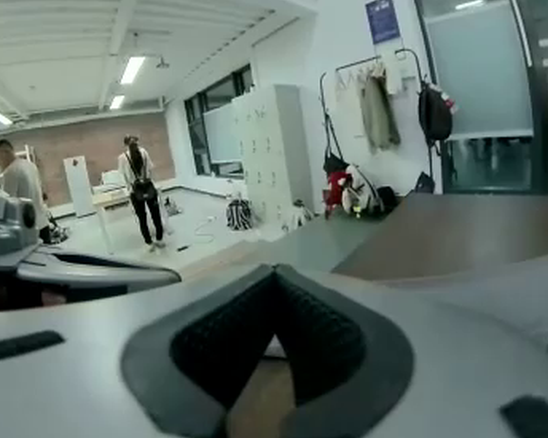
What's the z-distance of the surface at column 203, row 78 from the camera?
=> 4.36 meters
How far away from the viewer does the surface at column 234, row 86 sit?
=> 4.10 meters
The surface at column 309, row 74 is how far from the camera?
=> 2.50 meters
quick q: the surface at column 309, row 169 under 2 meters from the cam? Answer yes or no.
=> no
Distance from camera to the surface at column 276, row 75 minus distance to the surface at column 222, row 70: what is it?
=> -0.95 meters
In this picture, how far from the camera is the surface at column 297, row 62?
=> 2.56 meters
